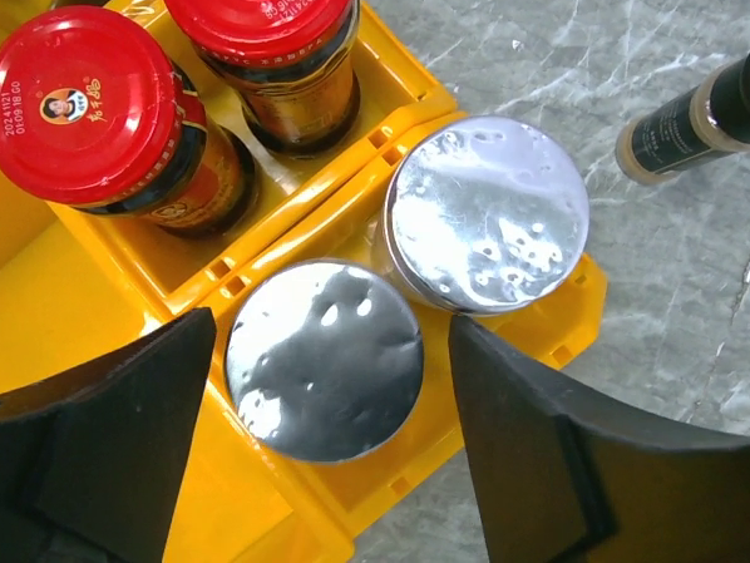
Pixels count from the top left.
Lateral offset, tool tip to the bottle located at (x=701, y=127) (centimetres)?
16.3 cm right
Current distance from fingertips to the silver-topped jar located at (x=322, y=359) (centimetres)?
roughly 1.8 cm
How much more forward travel do the fingers need to be level with the bottle located at (x=701, y=127) (centimetres)?
roughly 10.9 cm
